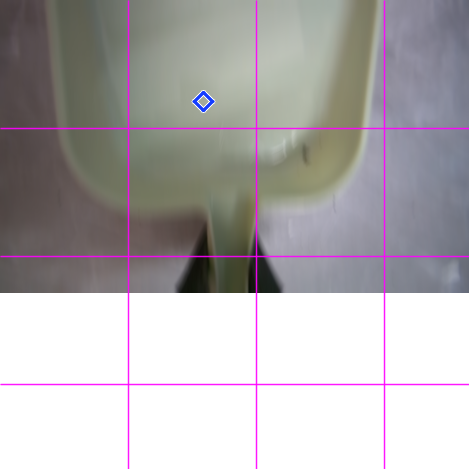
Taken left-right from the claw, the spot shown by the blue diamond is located 12 mm left.
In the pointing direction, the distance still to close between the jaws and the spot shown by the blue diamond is 24 mm.
